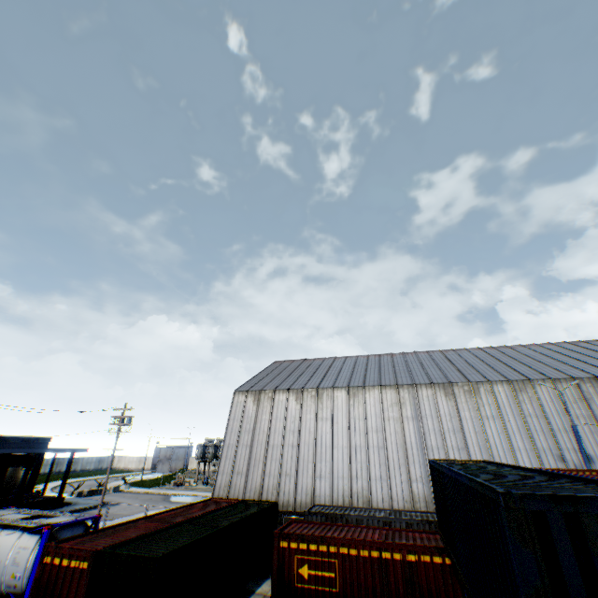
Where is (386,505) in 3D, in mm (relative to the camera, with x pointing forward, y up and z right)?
(21422, -14761, 6259)

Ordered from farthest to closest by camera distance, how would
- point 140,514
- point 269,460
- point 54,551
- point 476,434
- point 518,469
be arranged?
1. point 140,514
2. point 269,460
3. point 476,434
4. point 54,551
5. point 518,469

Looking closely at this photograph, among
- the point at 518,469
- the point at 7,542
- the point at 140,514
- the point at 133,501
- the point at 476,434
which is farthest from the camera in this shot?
the point at 133,501

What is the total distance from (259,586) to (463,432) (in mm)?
17069

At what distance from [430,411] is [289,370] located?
55.7 feet

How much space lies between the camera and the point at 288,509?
75.2 ft

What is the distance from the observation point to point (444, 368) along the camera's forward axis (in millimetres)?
29484

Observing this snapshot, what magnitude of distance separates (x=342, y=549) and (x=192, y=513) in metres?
9.44

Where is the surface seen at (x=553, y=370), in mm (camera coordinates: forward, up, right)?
(25188, -6021, 21449)

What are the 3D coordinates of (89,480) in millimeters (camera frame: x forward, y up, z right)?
(58219, -35386, -40844)

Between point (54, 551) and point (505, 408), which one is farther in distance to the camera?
point (505, 408)

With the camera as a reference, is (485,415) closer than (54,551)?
No

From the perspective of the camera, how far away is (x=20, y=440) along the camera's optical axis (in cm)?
3347

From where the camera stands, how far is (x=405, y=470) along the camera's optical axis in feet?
73.4

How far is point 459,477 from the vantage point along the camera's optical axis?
7.34 meters

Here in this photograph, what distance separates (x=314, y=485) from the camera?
23.4 meters

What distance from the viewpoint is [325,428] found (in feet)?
84.8

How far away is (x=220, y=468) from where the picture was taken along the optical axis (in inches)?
1032

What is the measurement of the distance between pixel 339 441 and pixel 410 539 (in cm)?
1203

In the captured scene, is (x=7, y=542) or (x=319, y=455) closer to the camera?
(x=7, y=542)

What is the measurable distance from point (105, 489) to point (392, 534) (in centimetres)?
2414

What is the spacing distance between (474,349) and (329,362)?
56.4 ft

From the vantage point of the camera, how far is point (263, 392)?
29.6 m
